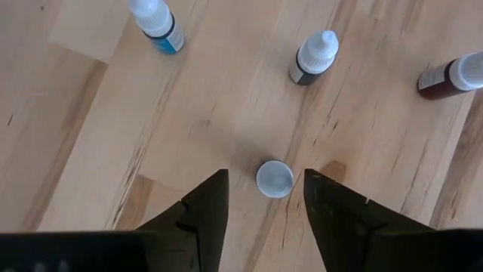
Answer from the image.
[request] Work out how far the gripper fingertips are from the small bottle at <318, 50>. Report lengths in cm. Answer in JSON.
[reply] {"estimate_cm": 6}
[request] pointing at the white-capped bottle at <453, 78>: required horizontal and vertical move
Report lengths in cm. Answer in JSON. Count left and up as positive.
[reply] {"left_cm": -10, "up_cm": 4}
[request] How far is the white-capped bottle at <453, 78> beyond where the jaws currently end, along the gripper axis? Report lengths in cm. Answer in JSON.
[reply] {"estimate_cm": 3}
